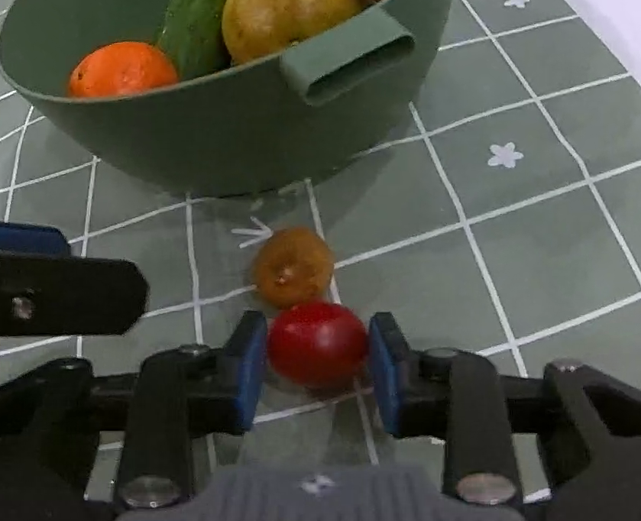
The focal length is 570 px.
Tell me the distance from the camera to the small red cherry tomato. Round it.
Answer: 6 in
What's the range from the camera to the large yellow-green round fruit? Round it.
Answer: 8 in
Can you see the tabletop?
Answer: Yep
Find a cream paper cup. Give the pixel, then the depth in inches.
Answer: Not in frame
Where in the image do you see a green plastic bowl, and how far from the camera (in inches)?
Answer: (252, 134), 7 in
